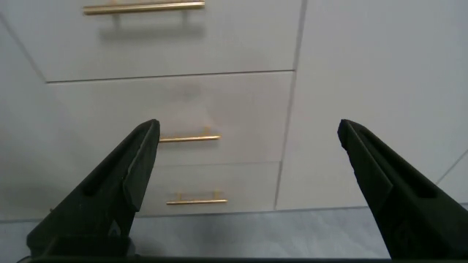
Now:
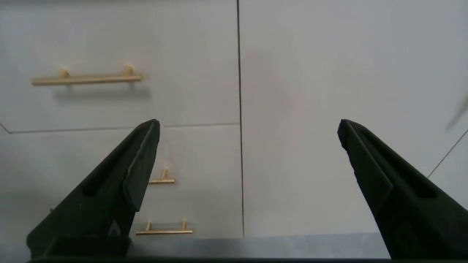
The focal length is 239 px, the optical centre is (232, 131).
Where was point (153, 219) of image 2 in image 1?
[185, 189]
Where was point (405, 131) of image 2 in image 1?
[461, 77]
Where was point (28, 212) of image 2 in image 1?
[53, 185]
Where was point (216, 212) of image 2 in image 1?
[249, 182]
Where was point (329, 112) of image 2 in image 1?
[387, 55]
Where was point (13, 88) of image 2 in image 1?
[60, 24]
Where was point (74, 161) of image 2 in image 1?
[111, 119]
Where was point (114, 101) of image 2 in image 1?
[165, 41]
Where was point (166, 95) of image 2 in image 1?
[221, 33]
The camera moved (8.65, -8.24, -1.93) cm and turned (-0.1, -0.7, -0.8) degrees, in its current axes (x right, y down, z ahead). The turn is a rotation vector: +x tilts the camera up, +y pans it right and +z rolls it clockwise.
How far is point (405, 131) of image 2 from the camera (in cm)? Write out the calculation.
In image 1: (461, 77)
Lens distortion: small
Without the rotation = (461, 77) rotated by (0.1, 0.7, 0.8) degrees = (468, 79)
Shift in x = 468 - 405 = 63 px
Pixels from centre = 468 - 232 = 236 px
Depth = (focal length * move right - pixels from centre * move ahead) / shift = (239 * 8.65 - 236 * (-1.93)) / 63 = (2067.35 - (-455.48)) / 63 = 2522.83 / 63 = 40.0 cm
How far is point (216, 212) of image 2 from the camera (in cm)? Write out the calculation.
In image 1: (249, 182)
Lens distortion: small
Without the rotation = (249, 182) rotated by (0.1, 0.7, 0.8) degrees = (251, 182)
Shift in x = 251 - 216 = 35 px
Pixels from centre = 251 - 232 = 19 px
Depth = (focal length * move right - pixels from centre * move ahead) / shift = (239 * 8.65 - 19 * (-1.93)) / 35 = (2067.35 - (-36.67)) / 35 = 2104.02 / 35 = 60.1 cm
